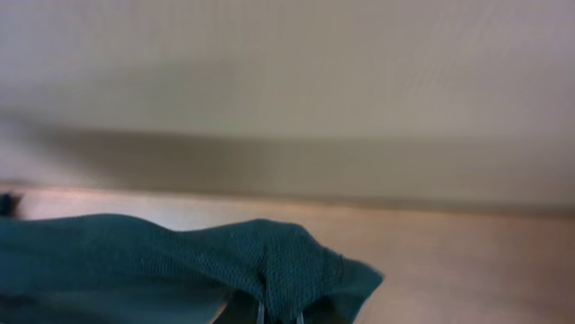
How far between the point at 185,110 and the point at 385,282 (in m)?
0.349

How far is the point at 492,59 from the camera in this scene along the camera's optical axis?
0.669 ft

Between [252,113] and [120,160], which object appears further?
[120,160]

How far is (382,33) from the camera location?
196 mm

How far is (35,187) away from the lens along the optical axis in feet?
1.949

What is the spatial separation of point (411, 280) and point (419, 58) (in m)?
0.320

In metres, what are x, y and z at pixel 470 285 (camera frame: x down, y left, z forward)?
(0.169, -0.252, 0.391)

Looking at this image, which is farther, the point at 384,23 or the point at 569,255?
the point at 569,255

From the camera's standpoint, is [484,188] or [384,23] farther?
[484,188]

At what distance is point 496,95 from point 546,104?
4.4cm

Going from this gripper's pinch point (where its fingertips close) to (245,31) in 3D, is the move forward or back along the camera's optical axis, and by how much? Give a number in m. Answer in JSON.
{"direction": "forward", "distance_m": 0.112}

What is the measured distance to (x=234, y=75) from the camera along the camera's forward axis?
0.247 meters

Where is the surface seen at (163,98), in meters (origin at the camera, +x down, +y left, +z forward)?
(-0.062, 0.120, 0.286)

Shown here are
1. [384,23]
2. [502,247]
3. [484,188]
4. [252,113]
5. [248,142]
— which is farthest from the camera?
[502,247]

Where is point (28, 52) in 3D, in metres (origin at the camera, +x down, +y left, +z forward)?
(-0.094, 0.223, 0.251)

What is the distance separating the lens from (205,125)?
0.321 meters

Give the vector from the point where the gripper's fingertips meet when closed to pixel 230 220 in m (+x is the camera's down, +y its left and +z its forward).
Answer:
(0.064, 0.091, 0.398)

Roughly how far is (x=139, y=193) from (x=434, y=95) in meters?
0.516

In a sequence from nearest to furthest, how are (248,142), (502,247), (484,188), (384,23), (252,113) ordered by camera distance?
(384,23) → (252,113) → (248,142) → (484,188) → (502,247)

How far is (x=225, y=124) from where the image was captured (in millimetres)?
314

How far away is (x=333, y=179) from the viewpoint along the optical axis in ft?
1.335

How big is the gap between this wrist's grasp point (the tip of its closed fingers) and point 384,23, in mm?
170

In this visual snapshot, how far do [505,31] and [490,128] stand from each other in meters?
0.114

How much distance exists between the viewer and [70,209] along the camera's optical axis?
1.813ft

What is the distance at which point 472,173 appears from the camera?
13.71 inches

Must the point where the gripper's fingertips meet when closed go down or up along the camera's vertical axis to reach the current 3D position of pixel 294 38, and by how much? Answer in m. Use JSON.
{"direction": "up", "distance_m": 0.122}

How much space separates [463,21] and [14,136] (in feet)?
1.760
